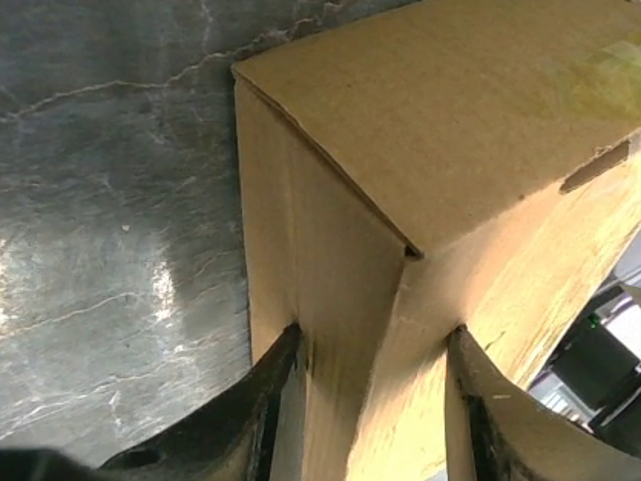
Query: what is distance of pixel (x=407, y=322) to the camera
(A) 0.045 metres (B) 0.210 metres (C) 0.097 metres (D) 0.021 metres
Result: C
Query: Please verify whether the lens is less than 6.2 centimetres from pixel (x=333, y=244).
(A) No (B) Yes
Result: A
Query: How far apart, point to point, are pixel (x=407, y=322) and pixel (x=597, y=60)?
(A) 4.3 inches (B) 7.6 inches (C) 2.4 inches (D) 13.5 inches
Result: C
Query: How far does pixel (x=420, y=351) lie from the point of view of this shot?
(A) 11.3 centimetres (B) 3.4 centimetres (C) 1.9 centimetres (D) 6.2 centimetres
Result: A
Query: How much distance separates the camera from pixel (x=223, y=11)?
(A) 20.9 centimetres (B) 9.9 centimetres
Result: B
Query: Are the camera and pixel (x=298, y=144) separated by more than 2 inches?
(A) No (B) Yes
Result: B
